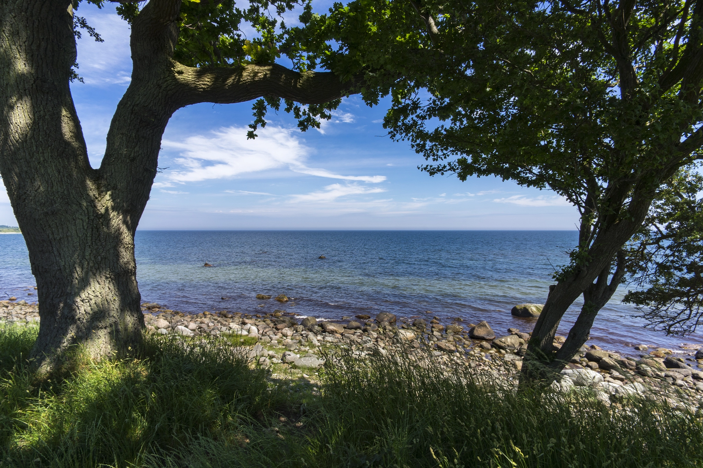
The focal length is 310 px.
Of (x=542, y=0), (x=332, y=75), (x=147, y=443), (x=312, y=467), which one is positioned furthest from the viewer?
(x=332, y=75)

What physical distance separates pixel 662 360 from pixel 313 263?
3039 centimetres

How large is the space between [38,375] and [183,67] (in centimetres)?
475

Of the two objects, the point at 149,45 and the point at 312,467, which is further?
the point at 149,45

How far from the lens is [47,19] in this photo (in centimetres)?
416

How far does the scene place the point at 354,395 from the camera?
3.27 meters

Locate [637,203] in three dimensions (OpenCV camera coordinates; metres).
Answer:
(3.98, -0.42, 4.28)

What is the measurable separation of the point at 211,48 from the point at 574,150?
653 centimetres

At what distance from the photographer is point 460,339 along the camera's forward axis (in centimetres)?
1248

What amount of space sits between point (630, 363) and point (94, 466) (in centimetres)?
1441

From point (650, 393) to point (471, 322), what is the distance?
12737mm

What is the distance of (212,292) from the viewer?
20438 mm

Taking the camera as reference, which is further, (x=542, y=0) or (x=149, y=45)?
(x=149, y=45)

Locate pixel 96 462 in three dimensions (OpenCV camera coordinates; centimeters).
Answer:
(-214, 192, 258)

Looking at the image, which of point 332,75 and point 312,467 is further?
point 332,75

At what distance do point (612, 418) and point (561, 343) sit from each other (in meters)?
12.1

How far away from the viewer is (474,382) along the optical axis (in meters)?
3.29

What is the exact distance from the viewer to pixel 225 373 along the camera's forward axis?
13.4 ft

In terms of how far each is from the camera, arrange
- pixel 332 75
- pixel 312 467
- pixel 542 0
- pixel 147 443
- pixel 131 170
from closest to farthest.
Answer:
pixel 312 467 < pixel 147 443 < pixel 542 0 < pixel 131 170 < pixel 332 75

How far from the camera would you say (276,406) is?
3.99 metres

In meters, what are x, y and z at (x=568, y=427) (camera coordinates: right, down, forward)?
(1.73, 1.54, 2.46)

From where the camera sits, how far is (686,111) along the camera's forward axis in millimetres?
2746

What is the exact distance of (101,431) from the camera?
116 inches
